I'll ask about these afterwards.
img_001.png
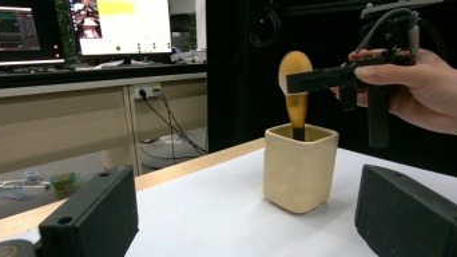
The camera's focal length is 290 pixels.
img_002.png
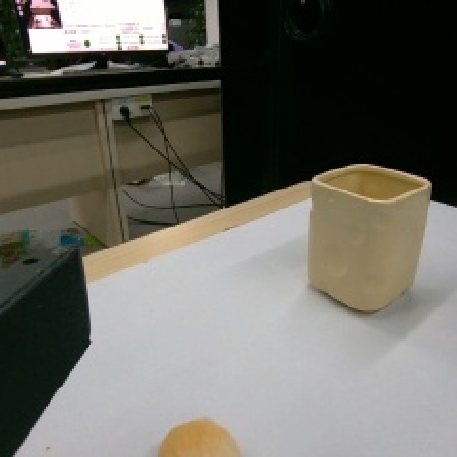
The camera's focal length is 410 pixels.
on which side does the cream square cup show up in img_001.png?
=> Right.
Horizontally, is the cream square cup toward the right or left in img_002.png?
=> Right.
